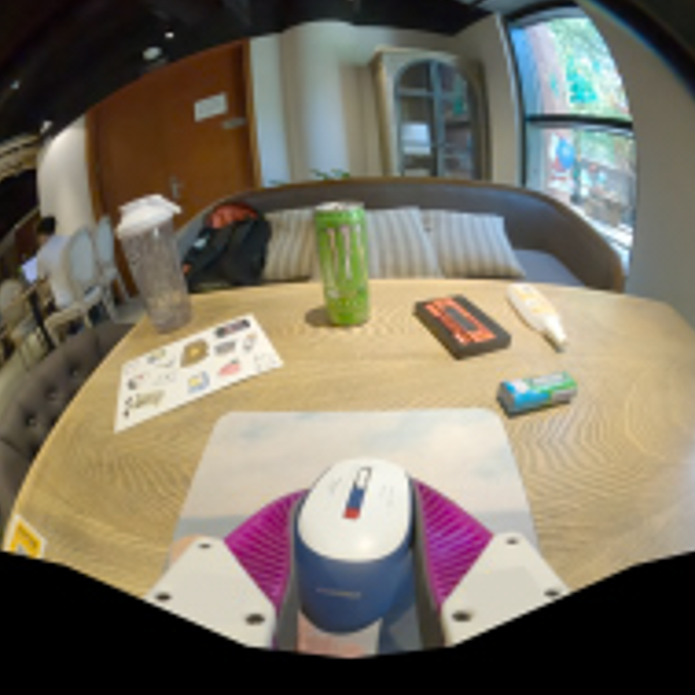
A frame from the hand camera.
Which is the more distant of point (347, 347) and point (527, 244)?
point (527, 244)
Distance of point (163, 130) from camera < 40 inches?
No
How much distance separates the camera from point (380, 557) in inches? Digits only.
3.8
Say the depth of point (406, 126). Measure in inches. Digits only.
77.8
Which of these two is further from the camera: point (156, 524), point (546, 226)?
point (546, 226)
